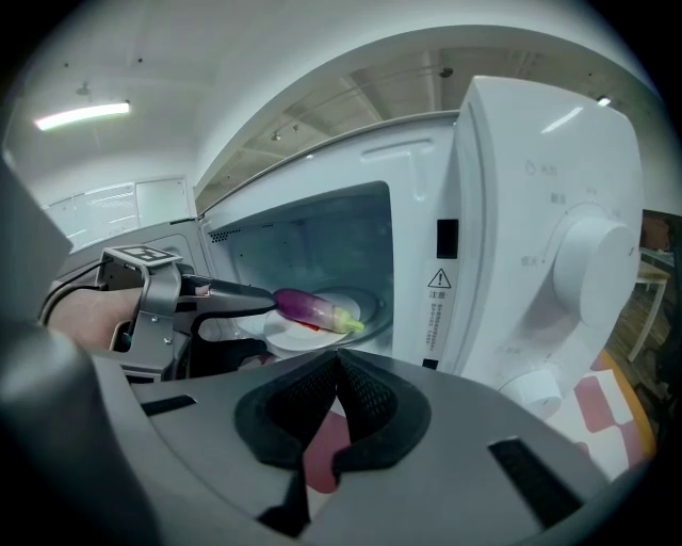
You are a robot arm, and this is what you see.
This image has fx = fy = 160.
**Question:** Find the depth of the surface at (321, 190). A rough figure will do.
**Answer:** ~4 inches.

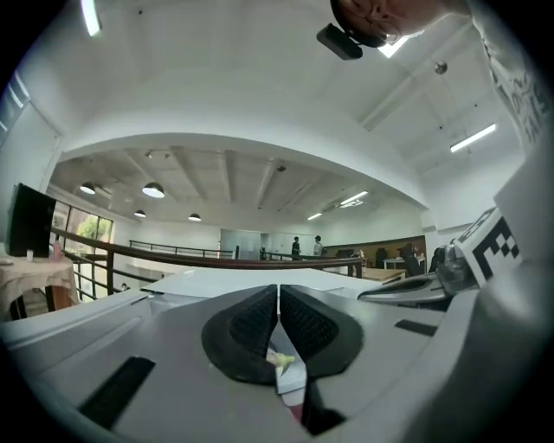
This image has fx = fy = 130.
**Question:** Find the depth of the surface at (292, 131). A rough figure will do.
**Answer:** ~57 inches.

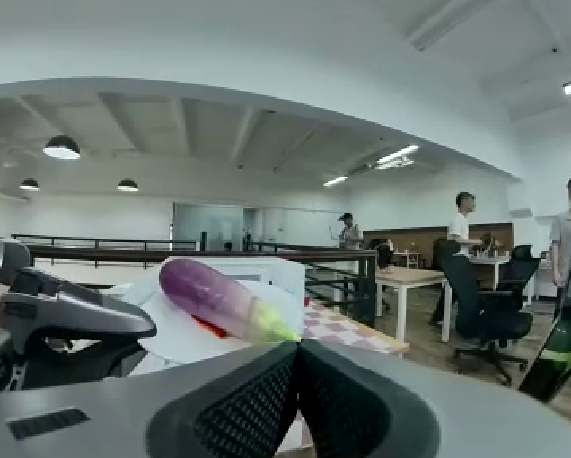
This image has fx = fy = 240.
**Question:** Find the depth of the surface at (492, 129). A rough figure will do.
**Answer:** ~112 inches.

